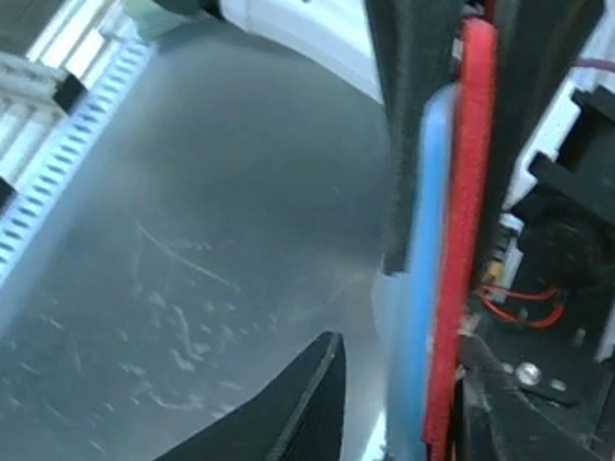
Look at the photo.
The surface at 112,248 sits 654 millimeters from the camera.
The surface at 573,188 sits 397 millimeters from the camera.
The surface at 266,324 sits 578 millimeters from the camera.
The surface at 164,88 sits 719 millimeters from the camera.
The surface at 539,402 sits 486 millimeters from the camera.
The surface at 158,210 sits 657 millimeters from the camera.
